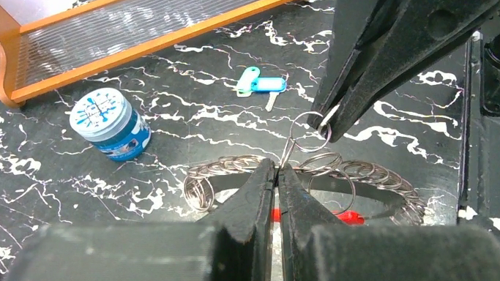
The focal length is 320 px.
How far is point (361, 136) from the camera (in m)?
0.377
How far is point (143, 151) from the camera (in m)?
0.402
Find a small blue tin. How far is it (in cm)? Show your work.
Position in the image: (107, 121)
Edges: (83, 96), (139, 153)
Size in the image = sqrt((139 - 83)**2 + (153 - 96)**2) = 80 px
True size ~ 9.1 cm
Distance = focal length * true size / size in the image = 320 * 9.1 / 80 = 36.4 cm
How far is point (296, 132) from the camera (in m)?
0.390
